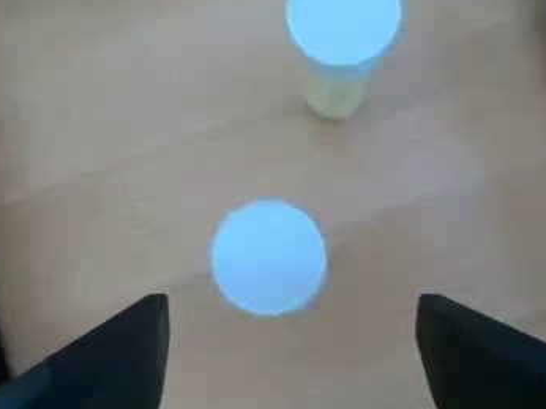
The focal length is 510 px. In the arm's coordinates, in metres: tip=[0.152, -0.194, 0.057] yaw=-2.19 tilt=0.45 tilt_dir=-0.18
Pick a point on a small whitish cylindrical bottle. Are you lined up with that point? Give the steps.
Small whitish cylindrical bottle: pixel (343, 5)
Where the gripper would land: (306, 303)
Gap right in the picture ≈ 0.008 m
Gap up in the picture ≈ 0.068 m
Picture right, in the arm's axes = (cos(yaw), sin(yaw)) = (cos(-2.19), sin(-2.19)) = (-0.580, -0.814)
Picture up, in the arm's axes = (-sin(yaw), cos(yaw)) = (0.814, -0.580)
Move = gap right · picture right + gap up · picture up = 0.008 · (-0.580, -0.814) + 0.068 · (0.814, -0.580) = (0.051, -0.046) m
Target = tip + move = (0.152, -0.194) + (0.051, -0.046) = (0.203, -0.240) m
Distance to move = √(0.051² + (-0.046)²) = 0.069 m
Lined up (within 0.02 m)? 0.069 ≥ 0.02, so no
